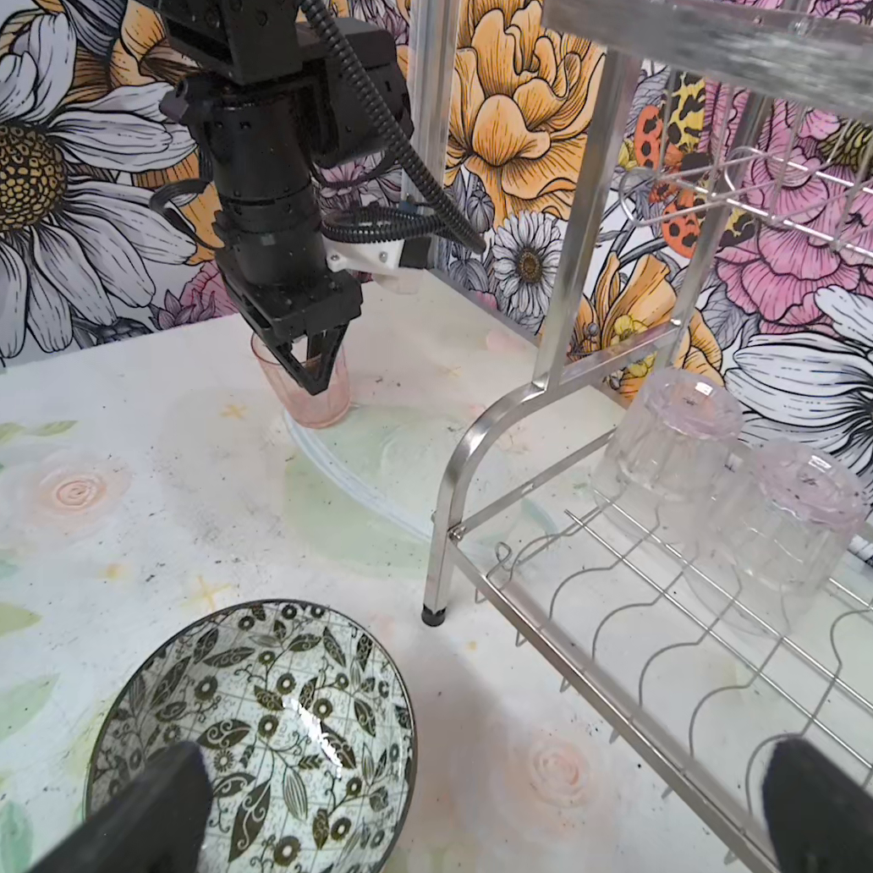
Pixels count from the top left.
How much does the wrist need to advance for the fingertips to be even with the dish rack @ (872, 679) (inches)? About 9.1 inches along the axis.
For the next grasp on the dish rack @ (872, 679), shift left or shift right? It's right for the dish rack @ (872, 679).
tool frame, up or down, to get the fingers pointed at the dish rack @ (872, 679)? To aim directly at the dish rack @ (872, 679), the end effector must shift, in its own frame, down.
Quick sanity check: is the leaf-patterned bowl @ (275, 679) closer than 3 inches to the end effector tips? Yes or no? no
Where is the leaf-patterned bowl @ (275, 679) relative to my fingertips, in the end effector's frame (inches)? In the end effector's own frame, reaching the leaf-patterned bowl @ (275, 679) takes a move of 3.9 inches to the left, 5.0 inches down and 5.3 inches forward.
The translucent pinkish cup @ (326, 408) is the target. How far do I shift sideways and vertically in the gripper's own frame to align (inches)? Move 5.3 inches to the left and 4.2 inches down.
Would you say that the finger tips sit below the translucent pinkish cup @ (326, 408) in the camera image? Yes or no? Yes.
